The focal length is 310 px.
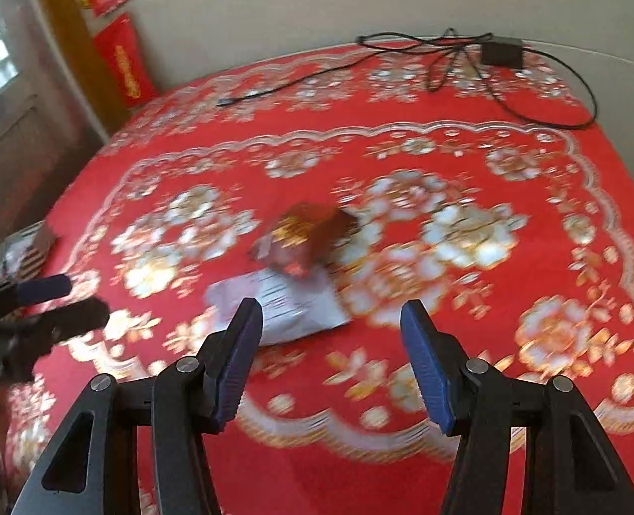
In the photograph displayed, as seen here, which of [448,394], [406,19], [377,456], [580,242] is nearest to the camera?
[448,394]

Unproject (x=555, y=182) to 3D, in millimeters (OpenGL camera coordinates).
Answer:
(188, 55, -185)

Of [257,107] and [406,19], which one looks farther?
[406,19]

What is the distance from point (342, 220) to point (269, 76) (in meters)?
0.391

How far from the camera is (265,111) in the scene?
0.366 metres

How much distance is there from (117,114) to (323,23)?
62.5cm

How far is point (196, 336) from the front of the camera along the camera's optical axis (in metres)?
0.195

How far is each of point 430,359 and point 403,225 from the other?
0.440 feet

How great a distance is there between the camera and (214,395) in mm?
72

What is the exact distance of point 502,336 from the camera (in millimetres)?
142

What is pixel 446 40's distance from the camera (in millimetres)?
395

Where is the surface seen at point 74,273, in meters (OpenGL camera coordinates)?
(-0.286, -0.026, -0.280)

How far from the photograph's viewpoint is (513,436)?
11.2 cm

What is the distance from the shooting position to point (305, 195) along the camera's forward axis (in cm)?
24.7

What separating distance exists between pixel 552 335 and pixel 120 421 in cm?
19.5

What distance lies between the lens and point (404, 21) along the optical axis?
1.369 ft

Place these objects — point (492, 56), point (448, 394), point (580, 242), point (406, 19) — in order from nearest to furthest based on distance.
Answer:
point (448, 394)
point (580, 242)
point (492, 56)
point (406, 19)

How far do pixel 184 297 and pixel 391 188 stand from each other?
0.586ft

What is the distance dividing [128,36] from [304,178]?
2.233 feet

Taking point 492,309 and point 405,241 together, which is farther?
point 405,241

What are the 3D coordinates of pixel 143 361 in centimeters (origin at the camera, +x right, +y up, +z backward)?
(-12.8, -7.9, -19.2)

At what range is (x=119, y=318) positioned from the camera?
222mm

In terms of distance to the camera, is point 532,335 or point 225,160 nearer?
point 532,335
